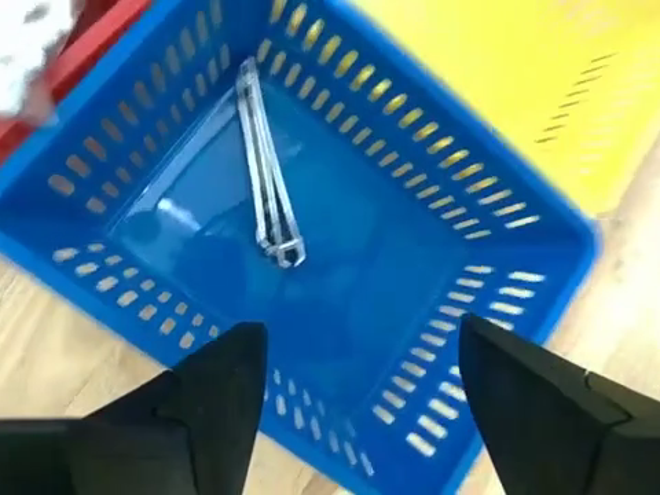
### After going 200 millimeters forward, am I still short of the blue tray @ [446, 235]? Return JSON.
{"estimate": false}

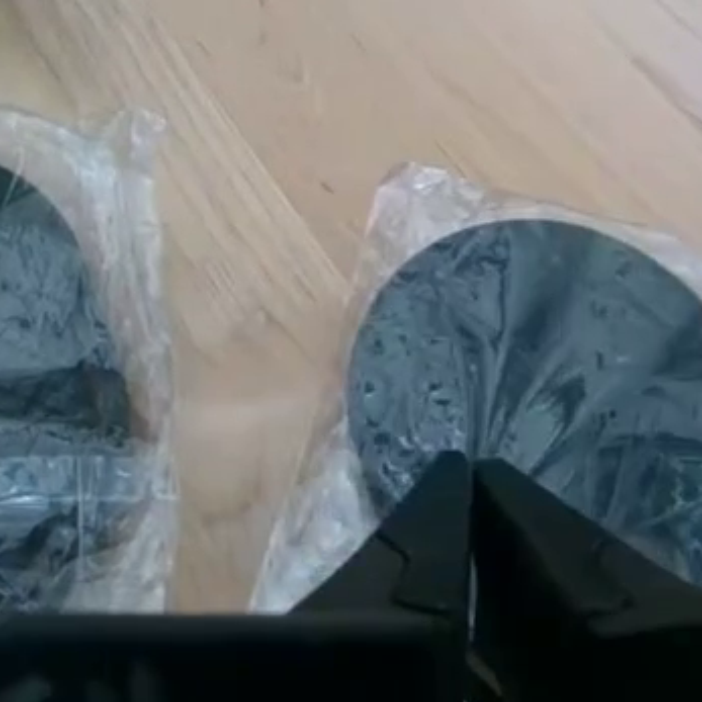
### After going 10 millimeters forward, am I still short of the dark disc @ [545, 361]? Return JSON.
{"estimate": true}

